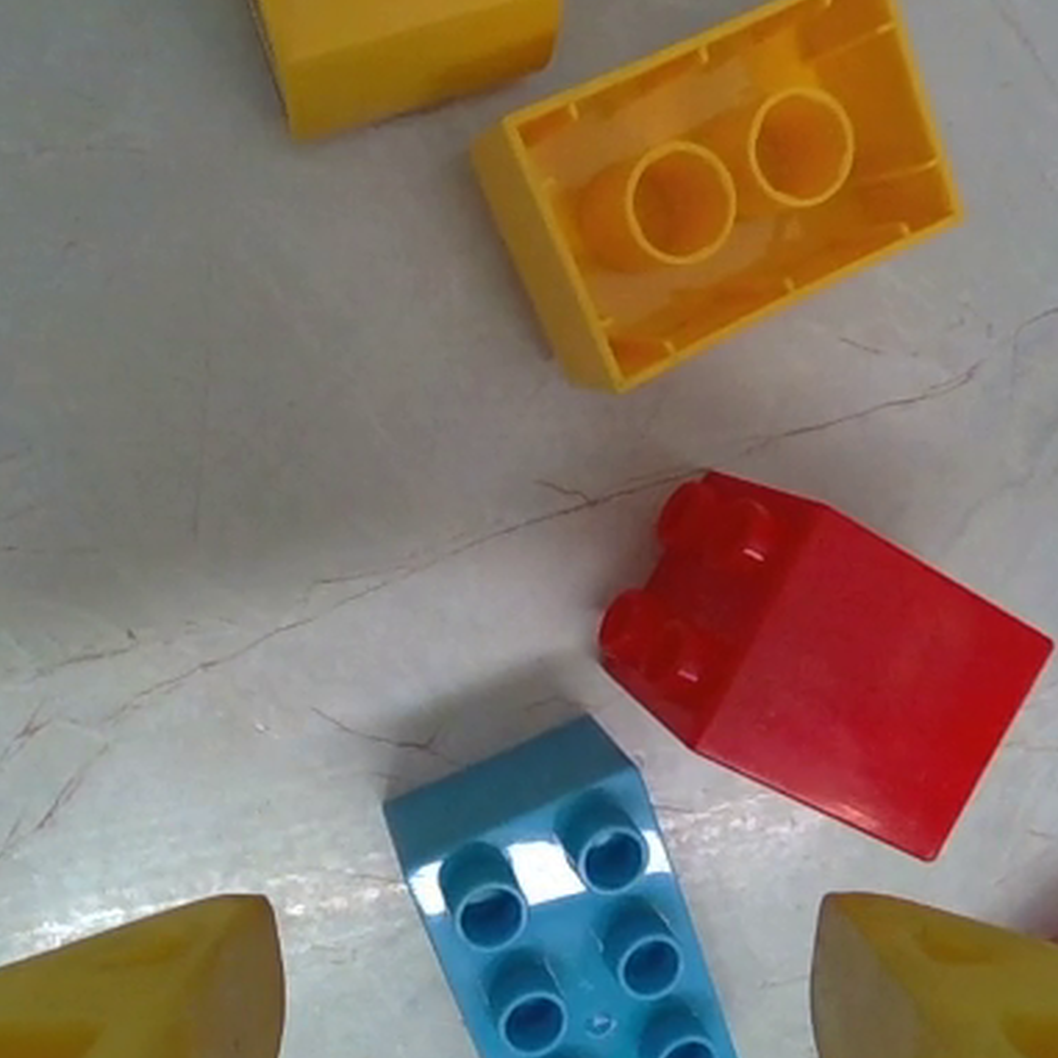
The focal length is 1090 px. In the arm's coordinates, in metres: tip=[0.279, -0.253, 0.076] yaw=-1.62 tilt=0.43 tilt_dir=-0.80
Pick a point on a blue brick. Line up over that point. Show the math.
Blue brick: at (531, 851)
Going straight down, the gripper lands at: (416, 745)
Offset right in the image ≈ 0.010 m
Offset up in the image ≈ -0.008 m
Image right, in the arm's axes = (cos(yaw), sin(yaw)) = (cos(-1.62), sin(-1.62)) = (-0.049, -0.999)
Image up, in the arm's axes = (-sin(yaw), cos(yaw)) = (0.999, -0.049)
Move = offset right × image right + offset up × image up = 0.010 × (-0.049, -0.999) + (-0.008) × (0.999, -0.049) = (-0.008, -0.010) m
New position = tip + move = (0.279, -0.253) + (-0.008, -0.010) = (0.271, -0.263) m
Distance to move = √((-0.008)² + (-0.010)²) = 0.013 m
Lined up already (within 0.02 m)? 0.013 < 0.02, so yes
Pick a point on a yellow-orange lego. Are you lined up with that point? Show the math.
Yellow-orange lego: at (684, 192)
Going straight down, the gripper lands at: (416, 745)
Offset right in the image ≈ 0.028 m
Offset up in the image ≈ 0.069 m
Image right, in the arm's axes = (cos(yaw), sin(yaw)) = (cos(-1.62), sin(-1.62)) = (-0.049, -0.999)
Image up, in the arm's axes = (-sin(yaw), cos(yaw)) = (0.999, -0.049)
Move = offset right × image right + offset up × image up = 0.028 × (-0.049, -0.999) + 0.069 × (0.999, -0.049) = (0.068, -0.031) m
New position = tip + move = (0.279, -0.253) + (0.068, -0.031) = (0.347, -0.284) m
Distance to move = √(0.068² + (-0.031)²) = 0.075 m
Lined up (within 0.02 m)? 0.075 ≥ 0.02, so no
